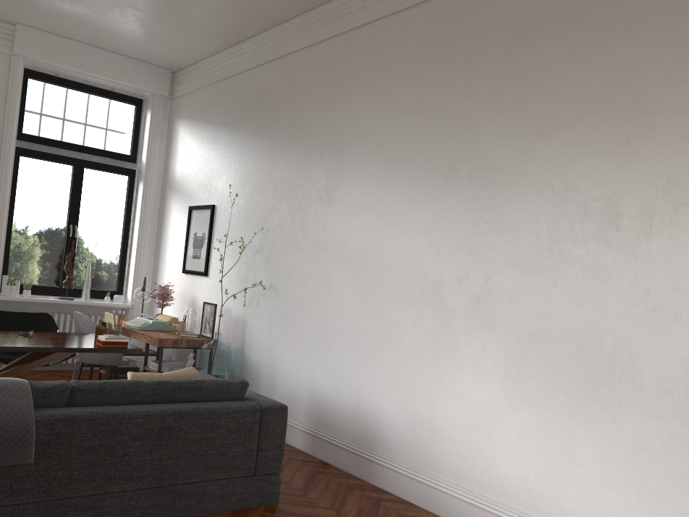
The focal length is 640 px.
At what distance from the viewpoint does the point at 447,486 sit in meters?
4.20

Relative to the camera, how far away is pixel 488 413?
403 centimetres

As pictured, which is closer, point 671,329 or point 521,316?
point 671,329

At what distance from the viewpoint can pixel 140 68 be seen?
821 cm

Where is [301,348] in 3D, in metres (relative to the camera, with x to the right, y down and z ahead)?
(-0.38, 0.80, 5.70)

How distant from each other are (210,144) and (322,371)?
11.3 ft

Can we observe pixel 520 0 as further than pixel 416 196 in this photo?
No

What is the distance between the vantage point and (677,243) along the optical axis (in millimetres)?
3234

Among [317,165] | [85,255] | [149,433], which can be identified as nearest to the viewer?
[149,433]

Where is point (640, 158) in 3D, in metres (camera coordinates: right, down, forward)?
(1.58, -0.54, 3.44)

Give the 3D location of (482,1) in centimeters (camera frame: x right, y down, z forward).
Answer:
(95, -177, 446)

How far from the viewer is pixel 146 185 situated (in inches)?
332

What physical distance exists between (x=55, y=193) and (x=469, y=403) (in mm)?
6123

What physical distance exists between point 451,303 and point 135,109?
19.5 feet

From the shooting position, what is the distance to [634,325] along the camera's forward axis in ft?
11.0

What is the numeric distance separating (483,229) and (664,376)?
4.82 feet

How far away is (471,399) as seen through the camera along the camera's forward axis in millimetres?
4148

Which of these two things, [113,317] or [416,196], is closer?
[416,196]

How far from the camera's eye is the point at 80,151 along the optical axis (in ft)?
26.8

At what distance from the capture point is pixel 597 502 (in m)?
3.40

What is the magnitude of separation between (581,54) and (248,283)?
12.8ft

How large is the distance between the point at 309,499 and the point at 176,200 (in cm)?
493

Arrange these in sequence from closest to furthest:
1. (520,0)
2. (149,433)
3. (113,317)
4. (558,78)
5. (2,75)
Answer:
(149,433)
(558,78)
(520,0)
(113,317)
(2,75)
